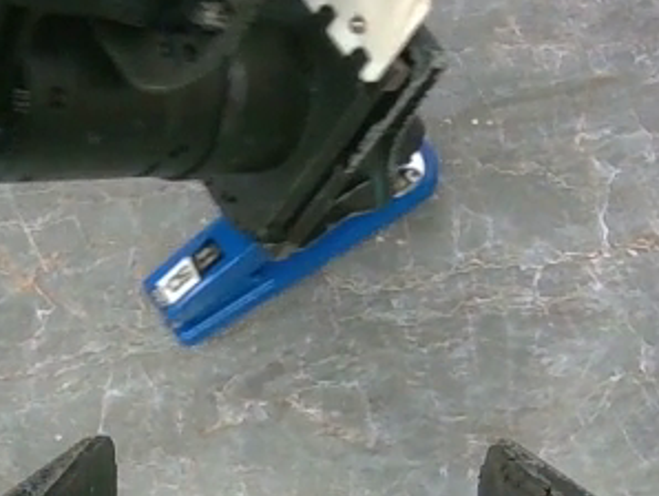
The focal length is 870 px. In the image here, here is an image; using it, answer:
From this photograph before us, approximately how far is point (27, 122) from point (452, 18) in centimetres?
30.3

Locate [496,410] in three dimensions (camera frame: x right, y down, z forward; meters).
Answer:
(0.077, 0.075, 0.396)

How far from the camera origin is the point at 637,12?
458 mm

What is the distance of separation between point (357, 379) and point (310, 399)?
0.024 m

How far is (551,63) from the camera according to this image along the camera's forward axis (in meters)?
0.456

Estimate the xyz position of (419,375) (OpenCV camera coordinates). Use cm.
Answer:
(4.2, 6.1, 40.9)

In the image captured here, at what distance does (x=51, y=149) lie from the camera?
0.233 metres

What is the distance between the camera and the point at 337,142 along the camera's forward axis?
0.297m

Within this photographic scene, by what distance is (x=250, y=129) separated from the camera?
0.282 meters

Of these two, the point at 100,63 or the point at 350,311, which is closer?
the point at 100,63

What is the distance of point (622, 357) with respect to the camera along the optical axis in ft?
1.295

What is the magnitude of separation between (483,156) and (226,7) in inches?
8.26

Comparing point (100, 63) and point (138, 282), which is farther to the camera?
point (138, 282)

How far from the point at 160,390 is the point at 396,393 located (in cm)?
12.0

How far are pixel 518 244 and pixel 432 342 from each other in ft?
0.207

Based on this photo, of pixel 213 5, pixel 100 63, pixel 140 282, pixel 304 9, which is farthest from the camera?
pixel 140 282

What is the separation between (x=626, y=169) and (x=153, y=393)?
0.842 feet

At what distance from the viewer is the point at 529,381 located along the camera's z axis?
398 millimetres

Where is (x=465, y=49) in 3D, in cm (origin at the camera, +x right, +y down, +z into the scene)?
(7.0, -10.1, 46.8)

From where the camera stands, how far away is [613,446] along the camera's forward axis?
38.1 centimetres

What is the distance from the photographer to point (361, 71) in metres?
0.282

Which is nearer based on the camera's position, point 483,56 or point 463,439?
point 463,439

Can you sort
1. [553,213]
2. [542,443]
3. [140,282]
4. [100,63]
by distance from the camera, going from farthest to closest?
[140,282], [553,213], [542,443], [100,63]
